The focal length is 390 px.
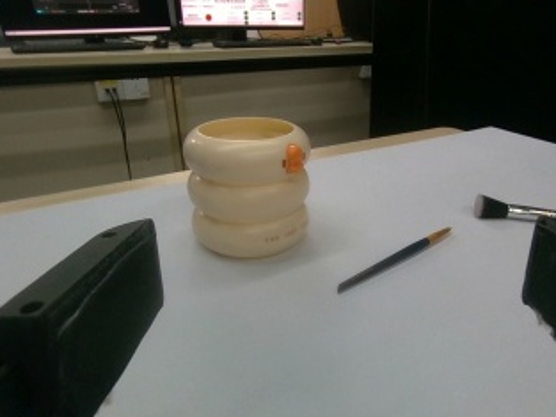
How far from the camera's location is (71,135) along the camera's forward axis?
1.37 m

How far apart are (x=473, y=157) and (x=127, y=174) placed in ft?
4.25

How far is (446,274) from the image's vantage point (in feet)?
0.97

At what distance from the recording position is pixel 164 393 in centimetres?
21.1

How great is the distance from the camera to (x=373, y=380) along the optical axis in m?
0.21

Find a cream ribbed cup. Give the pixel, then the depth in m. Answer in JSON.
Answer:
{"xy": [247, 187], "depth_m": 0.294}

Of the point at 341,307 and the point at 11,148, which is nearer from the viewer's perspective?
the point at 341,307

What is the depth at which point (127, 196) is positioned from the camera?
44.5cm

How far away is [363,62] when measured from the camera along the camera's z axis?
1.39 m

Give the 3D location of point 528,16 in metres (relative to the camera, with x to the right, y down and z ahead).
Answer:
(0.748, -0.574, 1.092)

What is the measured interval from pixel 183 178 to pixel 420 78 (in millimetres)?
1252

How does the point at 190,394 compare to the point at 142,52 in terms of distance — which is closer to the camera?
the point at 190,394

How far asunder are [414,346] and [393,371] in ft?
0.08

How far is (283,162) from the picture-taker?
11.37 inches

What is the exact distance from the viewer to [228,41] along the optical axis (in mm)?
1772

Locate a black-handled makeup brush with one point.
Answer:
[555,213]

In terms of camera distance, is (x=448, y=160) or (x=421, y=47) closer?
(x=448, y=160)

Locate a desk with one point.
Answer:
(150,52)

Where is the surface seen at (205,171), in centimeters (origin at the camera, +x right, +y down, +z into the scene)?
(-5.4, -2.8, 29.3)

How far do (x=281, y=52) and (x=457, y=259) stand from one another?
1416mm
